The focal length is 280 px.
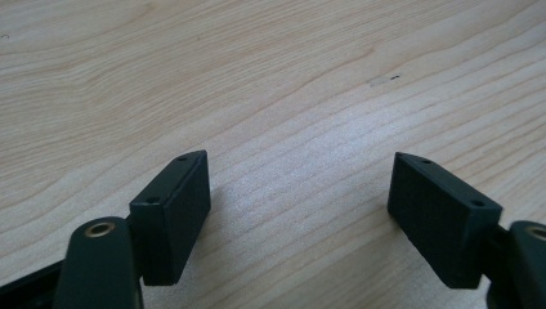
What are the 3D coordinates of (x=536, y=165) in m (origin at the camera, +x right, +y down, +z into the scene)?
(0.110, 0.004, 0.117)

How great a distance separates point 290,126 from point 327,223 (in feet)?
0.149

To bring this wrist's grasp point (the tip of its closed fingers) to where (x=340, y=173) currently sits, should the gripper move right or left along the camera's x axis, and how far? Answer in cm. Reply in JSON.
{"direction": "right", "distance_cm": 1.8}

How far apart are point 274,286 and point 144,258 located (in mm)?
46

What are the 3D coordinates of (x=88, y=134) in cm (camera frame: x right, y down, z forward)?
(-8.2, -0.9, 12.3)

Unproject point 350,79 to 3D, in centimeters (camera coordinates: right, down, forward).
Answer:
(3.9, -3.8, 14.0)

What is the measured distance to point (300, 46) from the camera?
151 millimetres

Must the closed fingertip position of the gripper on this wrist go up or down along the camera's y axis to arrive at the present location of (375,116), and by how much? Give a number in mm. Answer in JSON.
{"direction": "up", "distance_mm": 25}

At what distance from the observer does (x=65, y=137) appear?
0.122m

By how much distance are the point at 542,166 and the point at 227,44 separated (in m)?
0.156

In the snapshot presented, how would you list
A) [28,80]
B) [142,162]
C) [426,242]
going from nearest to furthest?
[426,242] < [142,162] < [28,80]

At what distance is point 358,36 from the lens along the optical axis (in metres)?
0.155

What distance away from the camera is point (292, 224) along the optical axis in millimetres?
104

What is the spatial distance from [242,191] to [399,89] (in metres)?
0.091

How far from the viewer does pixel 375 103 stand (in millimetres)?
132

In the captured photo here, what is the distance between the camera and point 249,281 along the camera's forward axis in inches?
3.74

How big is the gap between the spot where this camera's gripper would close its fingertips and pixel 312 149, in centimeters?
1.3

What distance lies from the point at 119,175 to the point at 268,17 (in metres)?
0.118

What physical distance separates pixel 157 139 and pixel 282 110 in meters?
0.057

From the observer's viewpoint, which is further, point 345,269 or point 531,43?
point 531,43

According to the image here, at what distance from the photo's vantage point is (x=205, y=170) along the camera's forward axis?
0.089 meters

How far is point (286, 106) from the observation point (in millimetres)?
131

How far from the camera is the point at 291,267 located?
9.7 centimetres

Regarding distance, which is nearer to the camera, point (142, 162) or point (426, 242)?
point (426, 242)

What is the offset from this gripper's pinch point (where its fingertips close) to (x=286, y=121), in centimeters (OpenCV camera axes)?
(-0.4, -2.2, 1.3)

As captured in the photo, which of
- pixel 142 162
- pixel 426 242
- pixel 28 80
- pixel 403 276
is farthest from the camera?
pixel 28 80

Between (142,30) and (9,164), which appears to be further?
(142,30)
